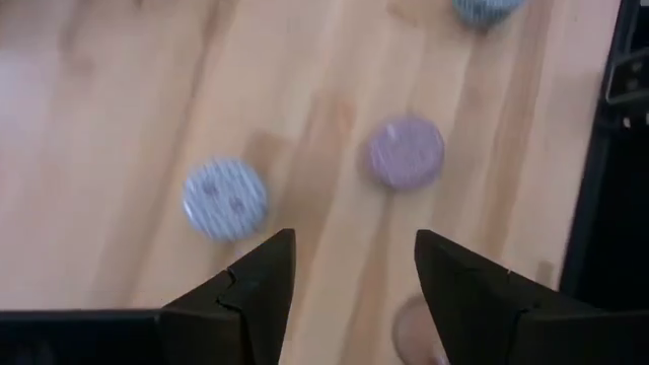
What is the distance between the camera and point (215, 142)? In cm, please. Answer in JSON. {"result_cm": 28.4}
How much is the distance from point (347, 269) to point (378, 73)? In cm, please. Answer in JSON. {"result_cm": 18.2}
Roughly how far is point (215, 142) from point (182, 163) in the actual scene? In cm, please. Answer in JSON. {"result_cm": 3.3}
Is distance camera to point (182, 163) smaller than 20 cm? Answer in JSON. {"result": false}
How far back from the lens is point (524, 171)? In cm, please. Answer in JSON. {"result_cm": 31.9}
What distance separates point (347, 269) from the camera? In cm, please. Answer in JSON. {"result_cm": 29.2}
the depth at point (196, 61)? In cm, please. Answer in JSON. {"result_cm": 28.6}
